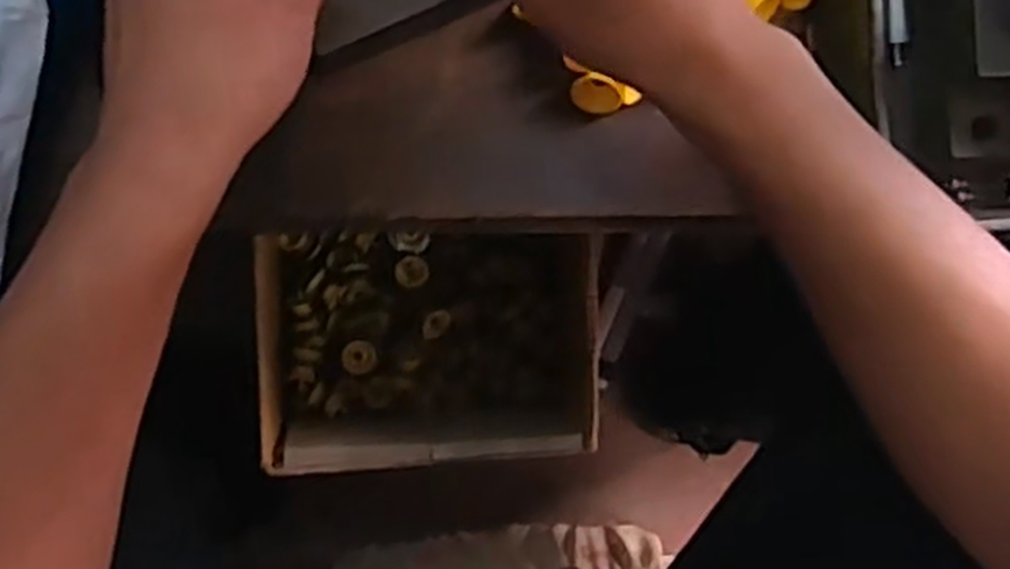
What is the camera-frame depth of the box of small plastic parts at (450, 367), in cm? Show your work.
Edge pixels: (256, 348), (597, 348)
Real size across the view: about 25.7 cm
Apparent size = 597 - 256 = 341 px
Focal length: about 950 px
Depth = focal length * real size / apparent size = 950 * 25.7 / 341 = 71.6 cm
